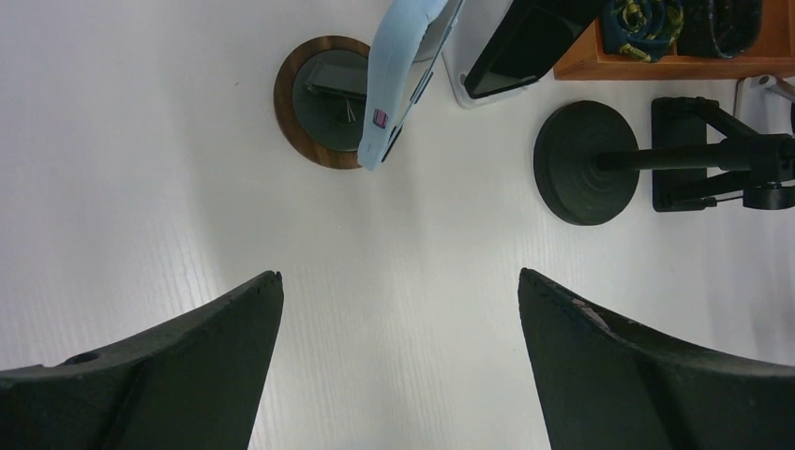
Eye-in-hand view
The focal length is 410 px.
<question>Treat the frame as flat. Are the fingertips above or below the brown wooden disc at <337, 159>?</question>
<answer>below</answer>
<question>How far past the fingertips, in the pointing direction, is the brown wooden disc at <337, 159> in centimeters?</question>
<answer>13.9 centimetres</answer>
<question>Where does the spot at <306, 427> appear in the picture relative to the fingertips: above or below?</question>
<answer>below</answer>
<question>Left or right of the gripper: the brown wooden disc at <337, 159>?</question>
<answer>left</answer>
